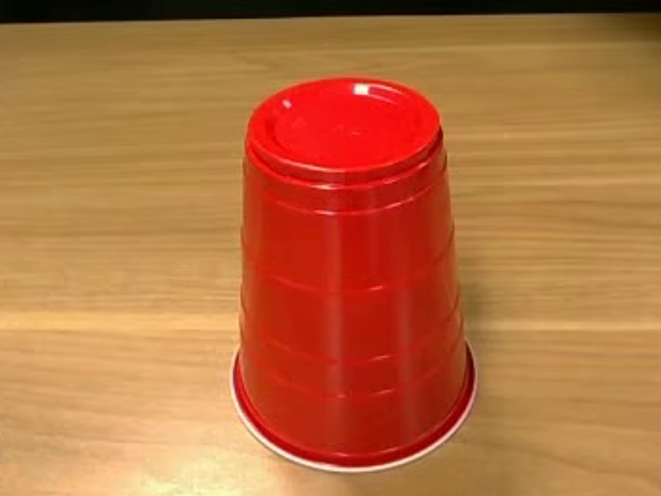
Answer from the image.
* **the red cup seen at 353,364 - width:** 6.9 cm
* **the red cup seen at 353,364 camera depth:** 23.7 cm
* **the red cup seen at 353,364 tip-to-tip length:** 13.5 cm
